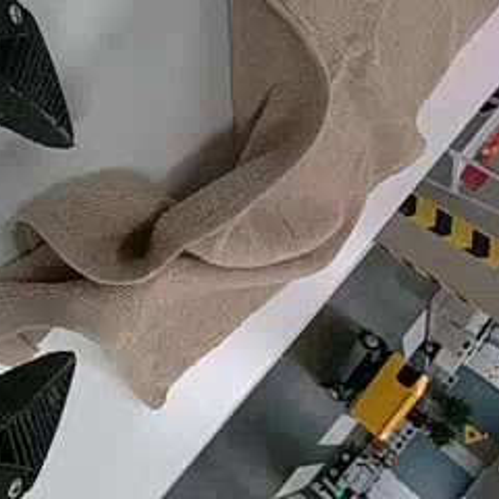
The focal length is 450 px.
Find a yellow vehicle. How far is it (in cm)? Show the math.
Position in the image: (385, 402)
Edge pixels: (367, 427), (413, 368)
Apparent span = √((413 − 367)² + (427 − 368)²) = 75 px
Physical span ≈ 69.3 cm
Distance = focal length × physical span ÷ apparent span = 450 × 69.3 ÷ 75 = 415.8 cm
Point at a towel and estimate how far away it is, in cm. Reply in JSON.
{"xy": [144, 269], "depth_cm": 24.7}
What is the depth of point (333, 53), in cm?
30.1
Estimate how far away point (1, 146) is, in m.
0.189
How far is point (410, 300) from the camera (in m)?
5.279
